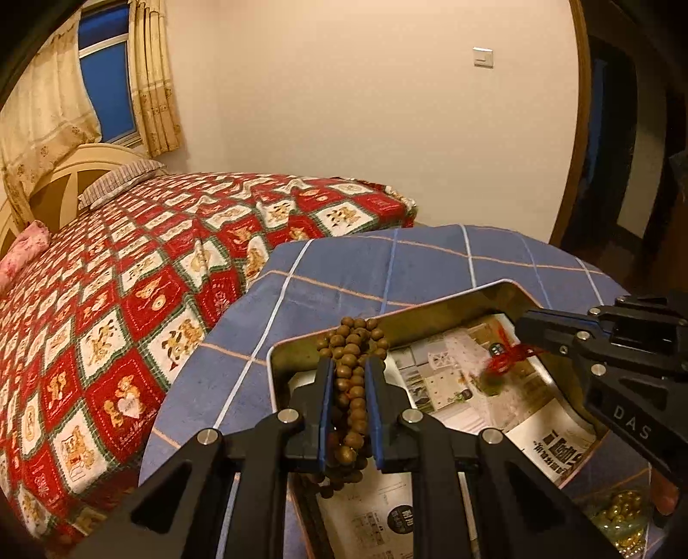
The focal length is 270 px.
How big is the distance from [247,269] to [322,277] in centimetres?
10.2

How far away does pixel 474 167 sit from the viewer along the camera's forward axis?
3.354ft

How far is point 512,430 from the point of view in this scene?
137mm

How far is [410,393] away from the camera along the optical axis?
17.2 cm

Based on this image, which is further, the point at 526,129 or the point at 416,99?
the point at 416,99

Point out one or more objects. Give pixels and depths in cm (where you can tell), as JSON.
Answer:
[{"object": "gold metal tin", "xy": [456, 301], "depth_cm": 18.4}, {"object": "blue checked cloth", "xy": [430, 258], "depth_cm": 27.7}, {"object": "red cord", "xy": [510, 355]}, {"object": "red patchwork cover", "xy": [151, 280], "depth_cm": 27.8}]

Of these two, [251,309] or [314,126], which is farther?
[314,126]

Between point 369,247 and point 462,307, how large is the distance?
0.418ft

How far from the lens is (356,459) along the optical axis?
101 mm

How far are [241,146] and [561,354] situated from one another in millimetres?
2289

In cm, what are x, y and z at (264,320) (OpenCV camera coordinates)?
(-7.0, 2.1, 21.8)

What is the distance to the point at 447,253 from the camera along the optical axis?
28.6 centimetres

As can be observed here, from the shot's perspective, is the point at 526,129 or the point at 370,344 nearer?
the point at 370,344

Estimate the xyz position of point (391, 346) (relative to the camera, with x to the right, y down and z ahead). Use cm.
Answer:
(3.4, 3.9, 19.8)

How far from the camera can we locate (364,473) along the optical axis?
13.2 centimetres

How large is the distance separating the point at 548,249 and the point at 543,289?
0.10 m

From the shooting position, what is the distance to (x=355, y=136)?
126.3 centimetres

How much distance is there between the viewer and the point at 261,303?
22.8 centimetres
